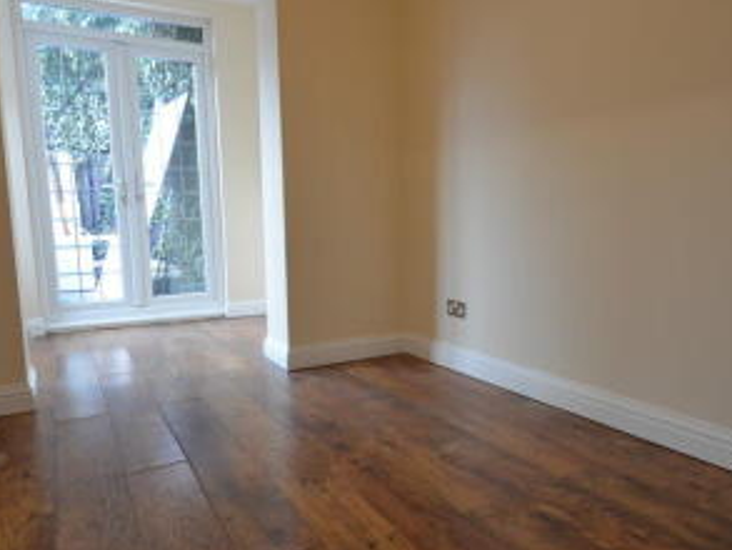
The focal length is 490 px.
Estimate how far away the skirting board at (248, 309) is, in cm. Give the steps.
Endpoints: (223, 310), (267, 307)
Real span ≈ 37.3 cm
Span in the image = √((267 − 223)² + (310 − 307)²) = 44 px
Depth = focal length × real span ÷ span in the image = 490 × 37.3 ÷ 44 = 415.4 cm
